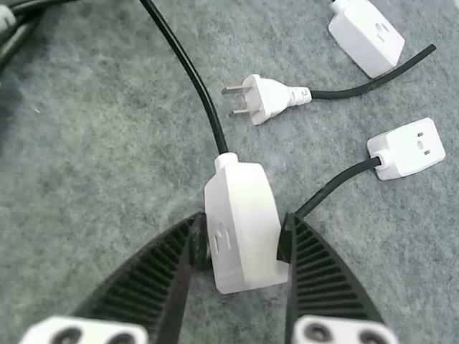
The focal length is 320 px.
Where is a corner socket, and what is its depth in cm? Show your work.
Location: (364, 36)
Endpoints: (344, 51), (384, 15)
Span in the image = √((384 - 344)² + (51 - 15)²) = 54 px
Physical span ≈ 3.5 cm
Depth = focal length × physical span / span in the image = 320 × 3.5 / 54 = 20.7 cm
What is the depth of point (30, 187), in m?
0.12
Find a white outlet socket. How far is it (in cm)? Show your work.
Location: (239, 189)
Endpoints: (232, 153), (253, 289)
Span in the image = √((253 - 232)² + (289 - 153)²) = 138 px
Physical span ≈ 5.4 cm
Depth = focal length × physical span / span in the image = 320 × 5.4 / 138 = 12.5 cm
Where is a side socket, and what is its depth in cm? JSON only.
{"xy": [408, 149], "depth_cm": 19.7}
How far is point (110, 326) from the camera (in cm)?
7.3
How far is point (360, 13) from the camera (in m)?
0.21
